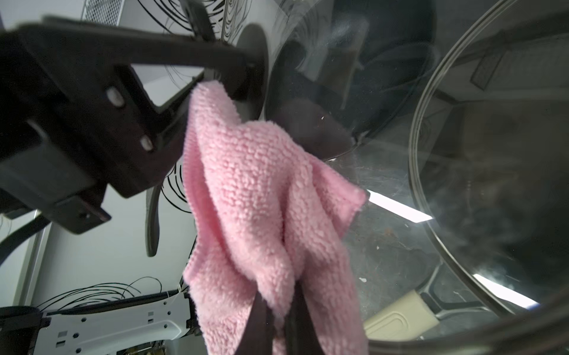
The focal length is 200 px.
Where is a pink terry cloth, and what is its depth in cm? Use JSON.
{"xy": [273, 205], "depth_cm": 7.7}
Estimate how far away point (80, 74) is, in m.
0.068
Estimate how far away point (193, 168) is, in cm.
8.7
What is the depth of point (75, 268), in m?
0.529
